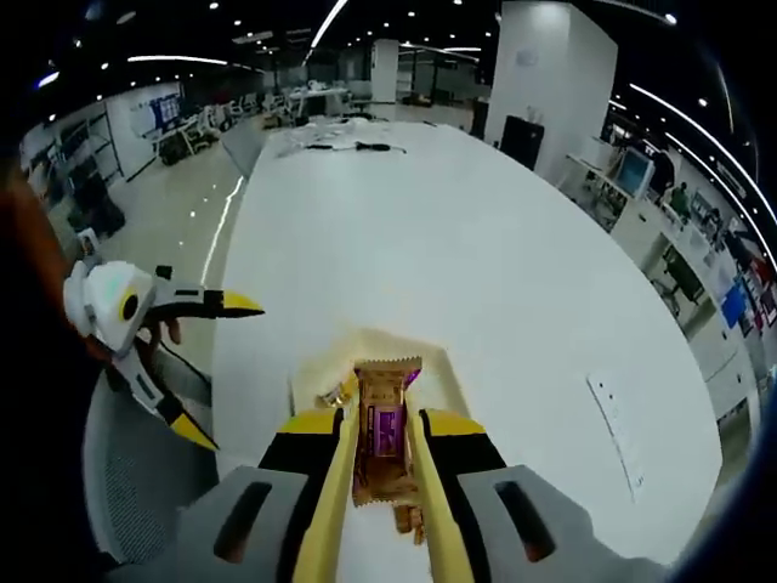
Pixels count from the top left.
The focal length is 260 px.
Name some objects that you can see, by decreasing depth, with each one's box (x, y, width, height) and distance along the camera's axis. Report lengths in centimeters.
computer monitor: [305, 96, 23, 21], 399.2 cm
black office chair: [470, 101, 19, 39], 254.2 cm
black office chair: [500, 115, 45, 55], 187.8 cm
gray mesh chair: [221, 119, 46, 60], 83.9 cm
cream plastic tray: [291, 328, 178, 89], 31.6 cm
brown wrapped snack: [353, 358, 68, 147], 10.8 cm

